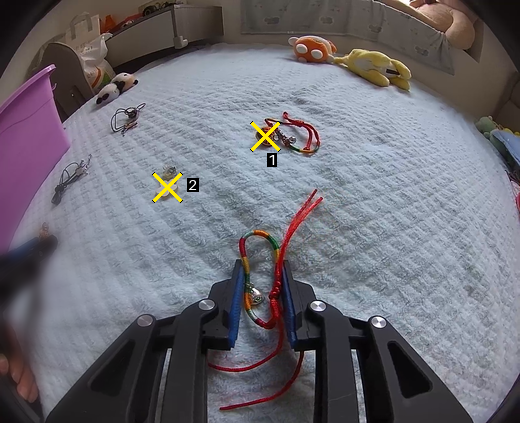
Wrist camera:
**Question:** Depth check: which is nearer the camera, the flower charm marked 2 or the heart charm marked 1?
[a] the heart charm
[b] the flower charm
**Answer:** b

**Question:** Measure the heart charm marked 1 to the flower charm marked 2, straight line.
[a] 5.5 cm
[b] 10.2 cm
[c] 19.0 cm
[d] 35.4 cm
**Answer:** b

